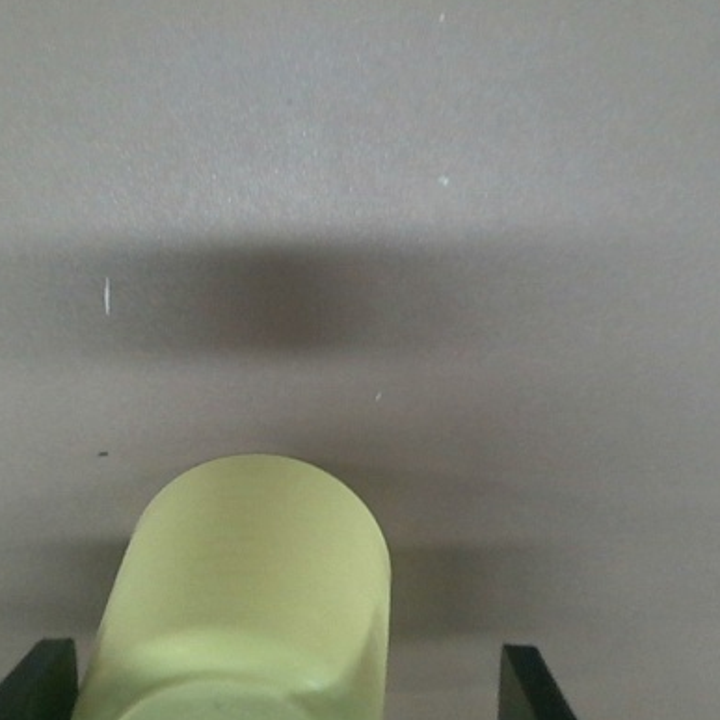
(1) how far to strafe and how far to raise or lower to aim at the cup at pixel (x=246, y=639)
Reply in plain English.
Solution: Needs 0.007 m left and 0.020 m up to point at the cup at pixel (x=246, y=639).
